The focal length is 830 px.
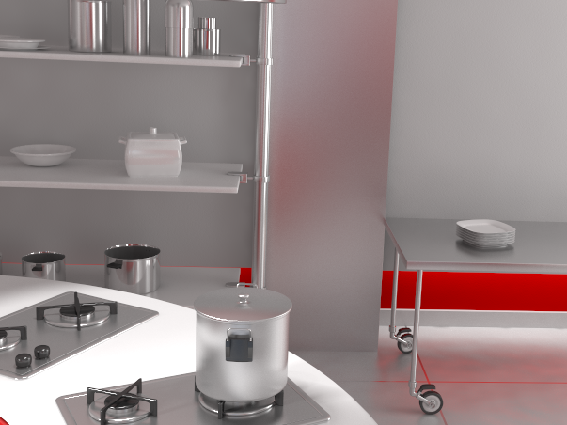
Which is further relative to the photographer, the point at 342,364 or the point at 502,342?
the point at 502,342

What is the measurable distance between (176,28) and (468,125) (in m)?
1.48

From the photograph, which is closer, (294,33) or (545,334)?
(294,33)

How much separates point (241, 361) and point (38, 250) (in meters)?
2.74

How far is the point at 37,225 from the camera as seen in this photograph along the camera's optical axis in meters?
4.04

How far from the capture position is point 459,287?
4449mm

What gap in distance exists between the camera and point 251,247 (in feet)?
13.4

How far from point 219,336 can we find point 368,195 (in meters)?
2.47

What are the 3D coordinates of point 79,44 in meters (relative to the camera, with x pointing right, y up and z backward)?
(-0.82, 0.67, -3.40)

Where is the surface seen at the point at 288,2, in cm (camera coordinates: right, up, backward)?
(2, 94, -373)

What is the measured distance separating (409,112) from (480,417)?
1425mm

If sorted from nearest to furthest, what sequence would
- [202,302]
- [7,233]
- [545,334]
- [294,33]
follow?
[202,302]
[294,33]
[7,233]
[545,334]

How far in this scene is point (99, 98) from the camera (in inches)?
153

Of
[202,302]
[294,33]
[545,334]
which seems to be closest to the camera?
[202,302]

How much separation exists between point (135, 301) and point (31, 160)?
5.36 feet

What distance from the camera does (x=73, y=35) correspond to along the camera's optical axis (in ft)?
11.1

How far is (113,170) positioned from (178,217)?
19.0 inches

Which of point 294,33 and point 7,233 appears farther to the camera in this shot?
point 7,233

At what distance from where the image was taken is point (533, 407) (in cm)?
358

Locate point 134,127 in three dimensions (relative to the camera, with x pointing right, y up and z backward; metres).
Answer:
(-0.69, 0.40, -3.93)

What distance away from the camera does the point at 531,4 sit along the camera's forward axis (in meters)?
3.80

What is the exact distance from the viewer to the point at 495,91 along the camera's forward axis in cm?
390

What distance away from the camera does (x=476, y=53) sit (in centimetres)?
386
